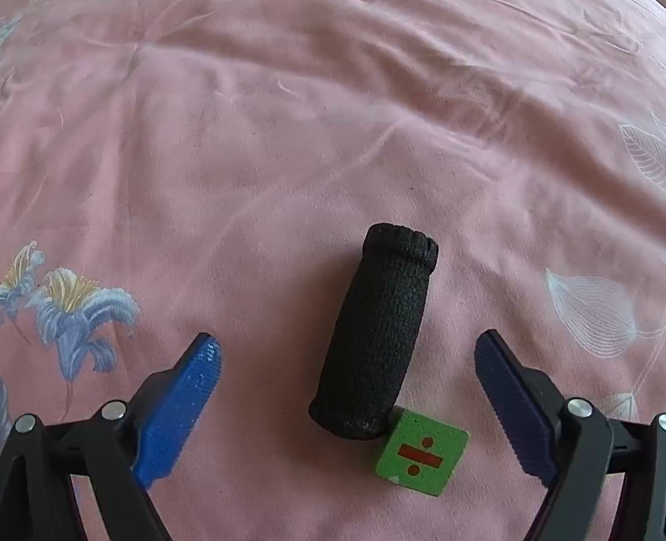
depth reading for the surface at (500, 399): 9.5 centimeters.
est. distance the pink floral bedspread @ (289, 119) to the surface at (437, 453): 18.5 centimeters.
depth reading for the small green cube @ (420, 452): 11.8 centimeters.
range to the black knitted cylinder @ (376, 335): 12.8 centimeters.
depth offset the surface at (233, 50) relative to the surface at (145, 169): 3.6 centimeters.
